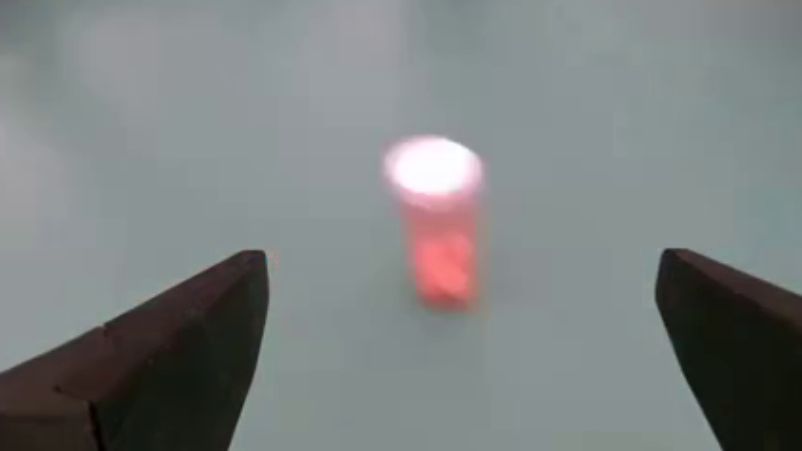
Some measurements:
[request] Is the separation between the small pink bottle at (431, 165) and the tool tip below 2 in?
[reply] No.
